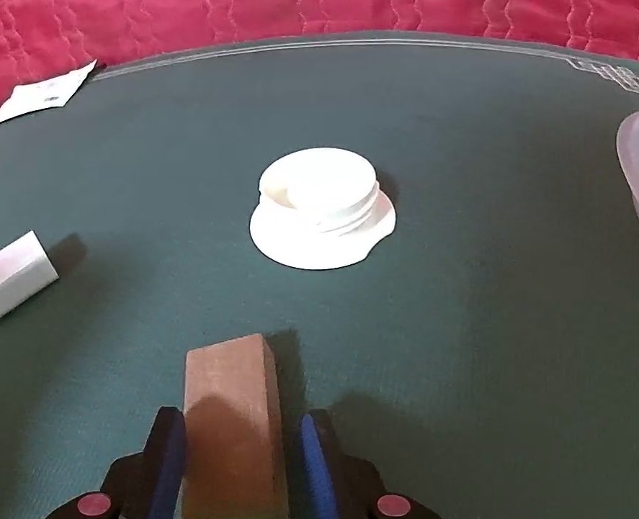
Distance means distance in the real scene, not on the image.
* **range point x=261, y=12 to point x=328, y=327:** 40.3 cm
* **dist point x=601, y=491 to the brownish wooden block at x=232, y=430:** 11.7 cm
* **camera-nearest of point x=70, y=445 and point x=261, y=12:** Point x=70, y=445
